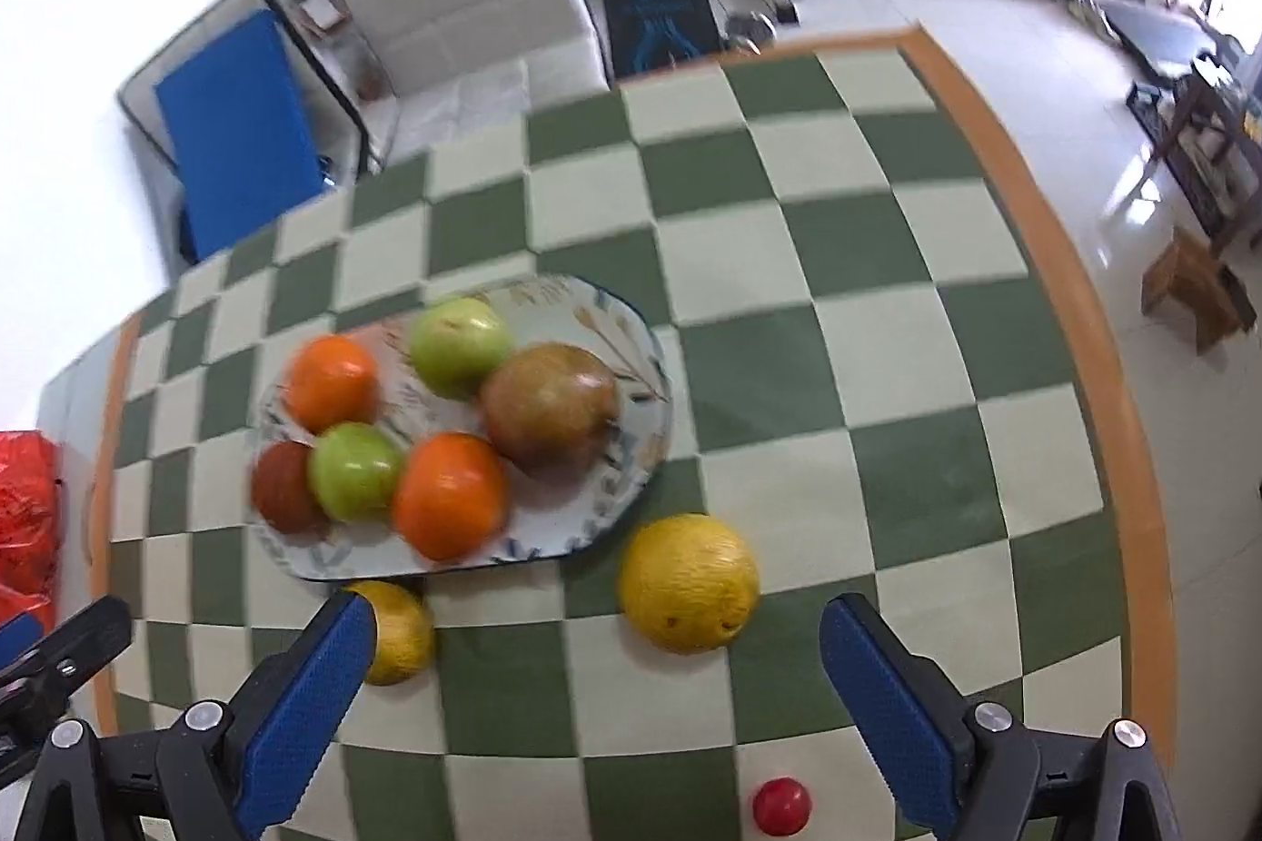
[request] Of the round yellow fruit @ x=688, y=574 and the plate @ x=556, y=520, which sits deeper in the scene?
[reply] plate
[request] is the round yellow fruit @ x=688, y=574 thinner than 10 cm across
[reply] yes
